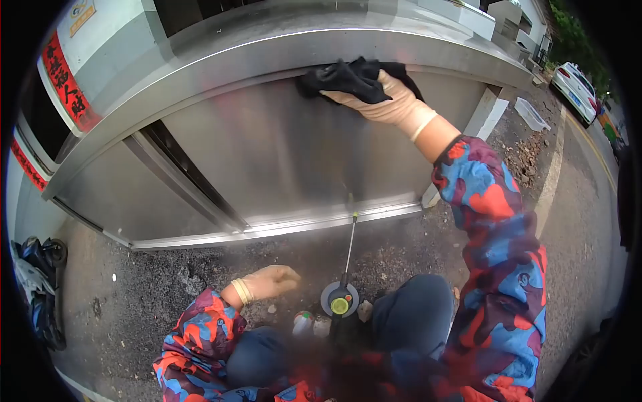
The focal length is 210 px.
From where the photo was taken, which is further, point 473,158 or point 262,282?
point 262,282

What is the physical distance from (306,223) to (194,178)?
41.5 cm

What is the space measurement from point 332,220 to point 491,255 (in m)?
0.579

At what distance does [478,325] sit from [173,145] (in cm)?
57.9

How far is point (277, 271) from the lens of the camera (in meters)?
0.395

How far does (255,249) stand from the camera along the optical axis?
0.873m

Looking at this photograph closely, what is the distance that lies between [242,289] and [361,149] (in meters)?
0.656

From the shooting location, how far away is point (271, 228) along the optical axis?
708 mm

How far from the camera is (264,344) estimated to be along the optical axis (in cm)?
38.7

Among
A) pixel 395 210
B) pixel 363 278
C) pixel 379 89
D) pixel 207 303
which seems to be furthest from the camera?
pixel 363 278

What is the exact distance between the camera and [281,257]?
84.8 cm

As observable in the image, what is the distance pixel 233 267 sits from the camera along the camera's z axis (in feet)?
2.730

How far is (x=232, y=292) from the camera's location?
1.051 ft

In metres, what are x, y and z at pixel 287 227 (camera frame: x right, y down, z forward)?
(-0.118, 0.099, 0.719)

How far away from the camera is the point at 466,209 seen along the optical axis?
0.244m

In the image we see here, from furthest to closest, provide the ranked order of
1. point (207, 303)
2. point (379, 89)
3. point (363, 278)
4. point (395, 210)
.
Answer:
point (363, 278) → point (395, 210) → point (207, 303) → point (379, 89)

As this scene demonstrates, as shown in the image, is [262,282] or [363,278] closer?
[262,282]

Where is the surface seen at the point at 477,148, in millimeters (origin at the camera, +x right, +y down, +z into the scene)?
(206, -67, 204)

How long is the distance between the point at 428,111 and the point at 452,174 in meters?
0.104

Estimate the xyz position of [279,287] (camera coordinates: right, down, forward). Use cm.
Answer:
(-8.2, 17.4, 37.5)

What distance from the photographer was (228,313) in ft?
0.938

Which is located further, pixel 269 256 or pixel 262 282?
pixel 269 256

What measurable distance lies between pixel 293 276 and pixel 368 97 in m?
0.384
